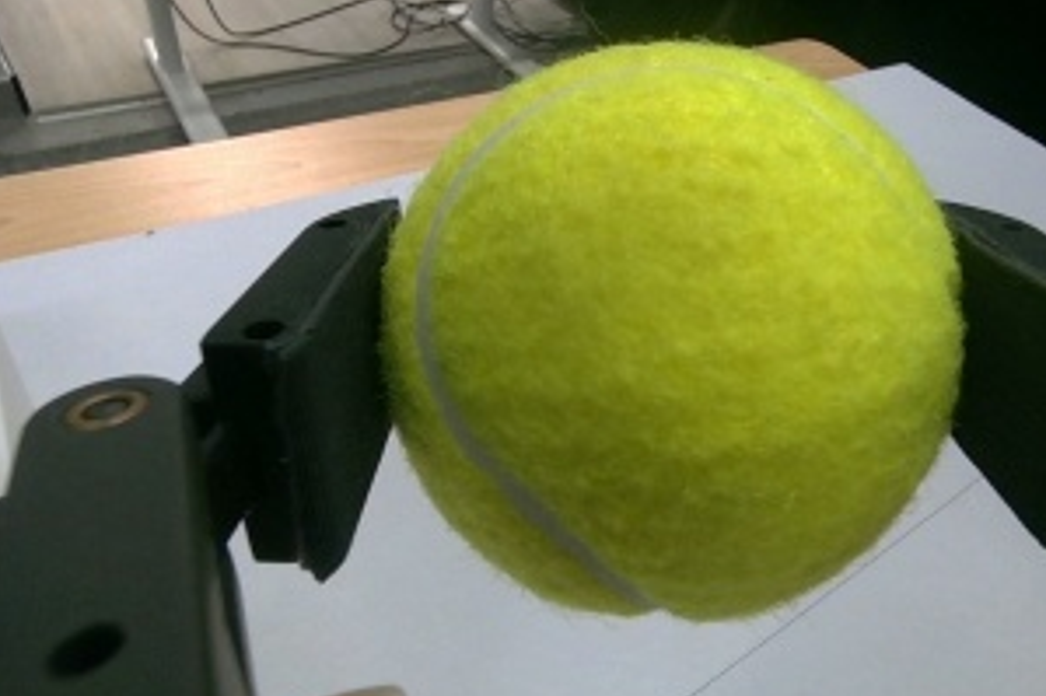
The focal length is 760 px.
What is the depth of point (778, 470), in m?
0.08
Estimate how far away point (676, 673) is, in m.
0.25
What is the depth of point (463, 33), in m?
2.15
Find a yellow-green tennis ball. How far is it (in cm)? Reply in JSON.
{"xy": [676, 323], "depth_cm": 7.6}
